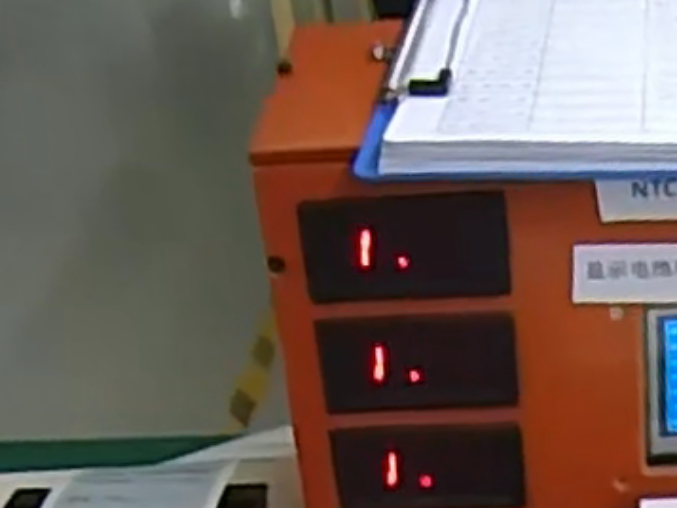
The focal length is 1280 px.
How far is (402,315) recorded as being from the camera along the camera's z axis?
0.510m

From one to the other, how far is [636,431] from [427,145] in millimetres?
155

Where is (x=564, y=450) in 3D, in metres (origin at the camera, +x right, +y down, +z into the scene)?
(0.092, 0.081, 0.519)

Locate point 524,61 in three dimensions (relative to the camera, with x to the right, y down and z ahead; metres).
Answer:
(0.073, -0.076, 0.507)

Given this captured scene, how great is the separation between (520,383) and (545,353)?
0.054ft

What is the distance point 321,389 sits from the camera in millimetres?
528

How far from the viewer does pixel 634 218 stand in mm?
476

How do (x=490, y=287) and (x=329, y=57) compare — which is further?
(x=329, y=57)

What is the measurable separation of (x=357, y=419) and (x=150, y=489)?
8.7 centimetres

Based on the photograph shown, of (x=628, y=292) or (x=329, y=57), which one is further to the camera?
(x=329, y=57)

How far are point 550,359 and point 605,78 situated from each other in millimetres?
112

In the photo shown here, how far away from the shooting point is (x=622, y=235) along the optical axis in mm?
481

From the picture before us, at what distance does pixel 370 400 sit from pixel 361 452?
2.5 centimetres

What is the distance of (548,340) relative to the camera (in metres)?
0.501

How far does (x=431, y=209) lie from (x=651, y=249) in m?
0.086

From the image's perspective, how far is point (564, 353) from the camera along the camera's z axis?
19.77 inches

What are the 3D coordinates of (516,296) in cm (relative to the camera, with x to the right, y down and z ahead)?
(6.9, 1.7, 49.7)

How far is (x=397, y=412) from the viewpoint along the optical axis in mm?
529

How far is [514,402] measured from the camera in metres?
0.514

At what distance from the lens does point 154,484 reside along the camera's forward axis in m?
0.536
